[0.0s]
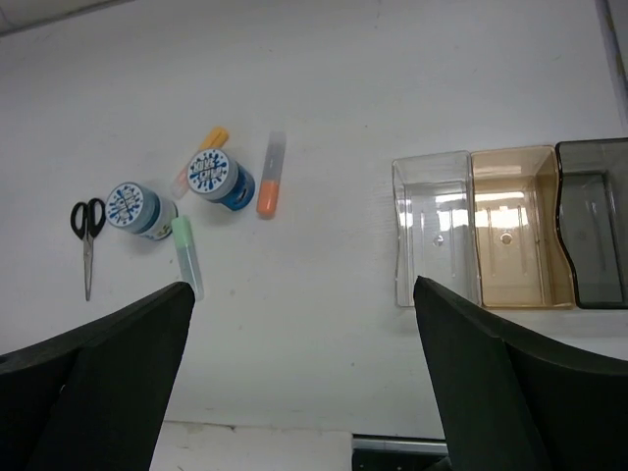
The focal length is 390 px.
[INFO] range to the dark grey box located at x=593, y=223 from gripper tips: 39.7 cm
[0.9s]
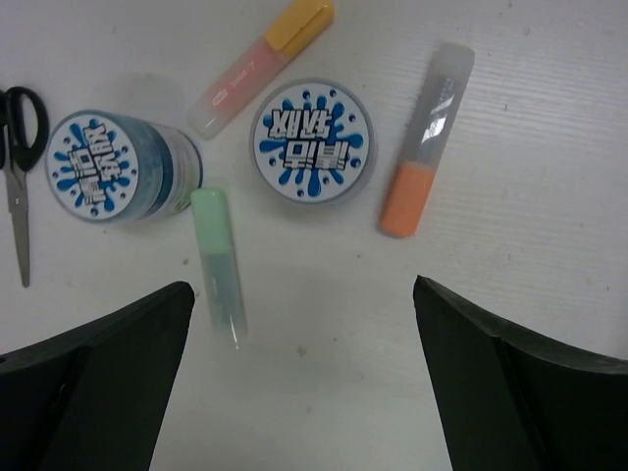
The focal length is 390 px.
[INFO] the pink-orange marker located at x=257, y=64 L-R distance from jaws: 3.1 cm to the left
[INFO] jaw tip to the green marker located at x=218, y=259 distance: 14.1 cm
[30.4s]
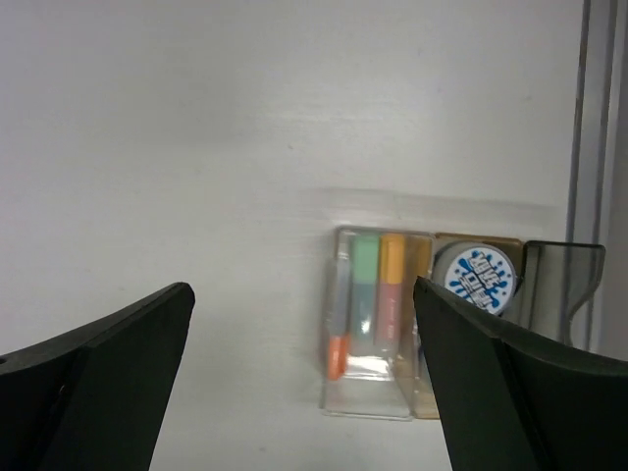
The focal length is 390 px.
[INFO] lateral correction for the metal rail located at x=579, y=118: right
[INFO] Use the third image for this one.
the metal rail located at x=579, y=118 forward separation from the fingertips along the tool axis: 26.2 cm
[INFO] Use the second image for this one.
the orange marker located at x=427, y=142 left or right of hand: right
